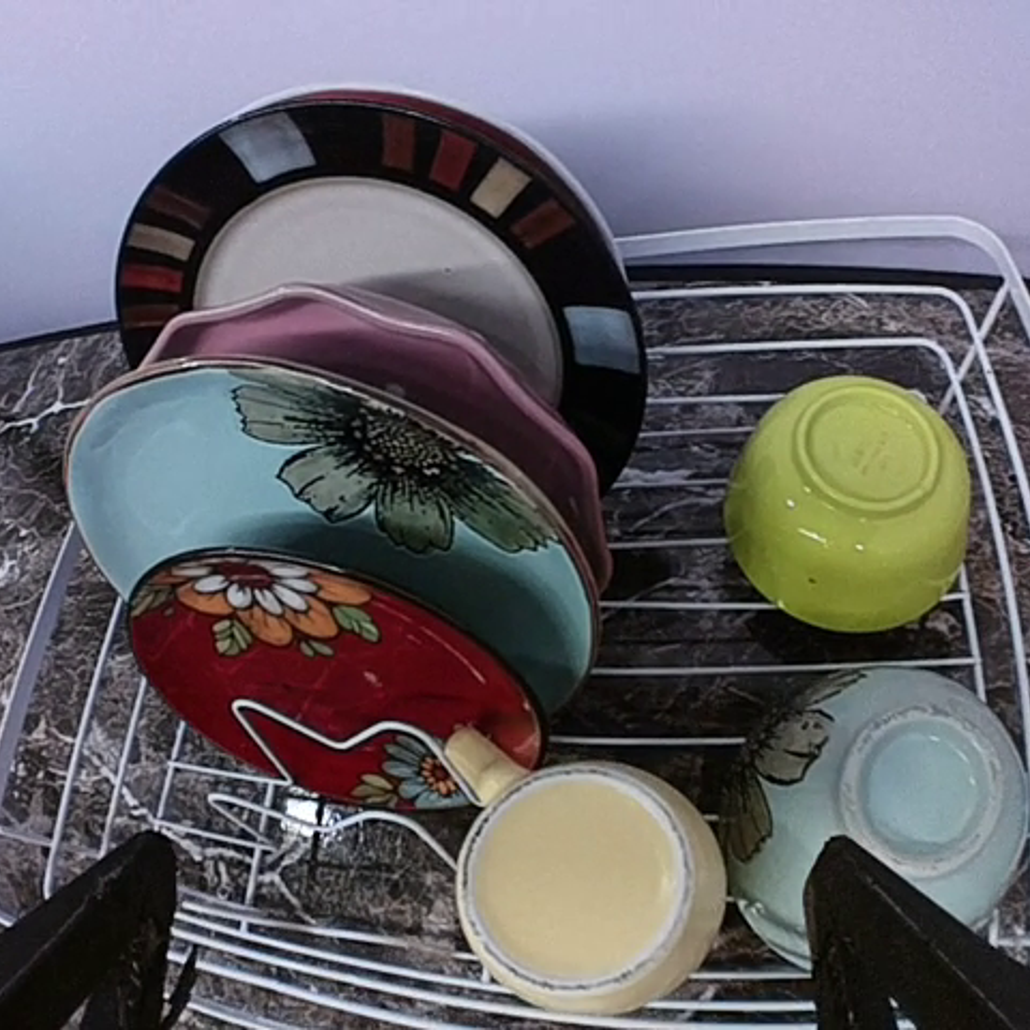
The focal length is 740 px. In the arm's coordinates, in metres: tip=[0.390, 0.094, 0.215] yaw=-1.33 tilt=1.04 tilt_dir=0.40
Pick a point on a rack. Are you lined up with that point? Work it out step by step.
Rack: at (318, 906)
Where the gripper would land if lowered straight down: (577, 908)
Error right in the image ~ -0.138 m
Error up in the image ~ 0.005 m
Image right, in the arm's axes = (cos(yaw), sin(yaw)) = (cos(-1.33), sin(-1.33)) = (0.238, -0.971)
Image up, in the arm's axes = (-sin(yaw), cos(yaw)) = (0.971, 0.238)
Move = error right * image right + error up * image up = -0.138 * (0.238, -0.971) + 0.005 * (0.971, 0.238) = (-0.028, 0.135) m
Goal = tip + move = (0.390, 0.094) + (-0.028, 0.135) = (0.362, 0.229) m
Length of the move = sqrt((-0.028)**2 + 0.135**2) = 0.138 m
Lined up (within 0.02 m)? 0.138 >= 0.02, so no
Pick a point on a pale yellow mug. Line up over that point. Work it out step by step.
Pale yellow mug: at (589, 863)
Where the gripper would land if lowered straight down: (577, 908)
Error right in the image ~ 0.004 m
Error up in the image ~ 0.010 m
Image right, in the arm's axes = (cos(yaw), sin(yaw)) = (cos(-1.33), sin(-1.33)) = (0.238, -0.971)
Image up, in the arm's axes = (-sin(yaw), cos(yaw)) = (0.971, 0.238)
Move = error right * image right + error up * image up = 0.004 * (0.238, -0.971) + 0.010 * (0.971, 0.238) = (0.011, -0.002) m
Goal = tip + move = (0.390, 0.094) + (0.011, -0.002) = (0.401, 0.092) m
Length of the move = sqrt(0.011**2 + (-0.002)**2) = 0.011 m
Lined up before the move (within 0.02 m)? 0.011 < 0.02, so yes
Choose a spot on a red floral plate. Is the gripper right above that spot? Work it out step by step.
Red floral plate: at (318, 674)
Where the gripper would land if lowered straight down: (577, 908)
Error right in the image ~ -0.094 m
Error up in the image ~ 0.082 m
Image right, in the arm's axes = (cos(yaw), sin(yaw)) = (cos(-1.33), sin(-1.33)) = (0.238, -0.971)
Image up, in the arm's axes = (-sin(yaw), cos(yaw)) = (0.971, 0.238)
Move = error right * image right + error up * image up = -0.094 * (0.238, -0.971) + 0.082 * (0.971, 0.238) = (0.057, 0.111) m
Goal = tip + move = (0.390, 0.094) + (0.057, 0.111) = (0.447, 0.205) m
Length of the move = sqrt(0.057**2 + 0.111**2) = 0.125 m
Lined up (within 0.02 m)? 0.125 >= 0.02, so no
